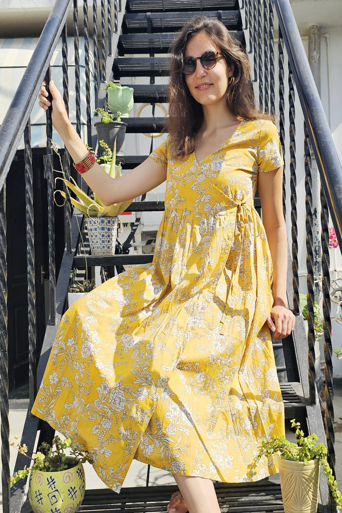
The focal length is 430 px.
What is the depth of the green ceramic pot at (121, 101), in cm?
256.8
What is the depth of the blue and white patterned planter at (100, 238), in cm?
195.7
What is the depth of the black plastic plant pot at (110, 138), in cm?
238.3
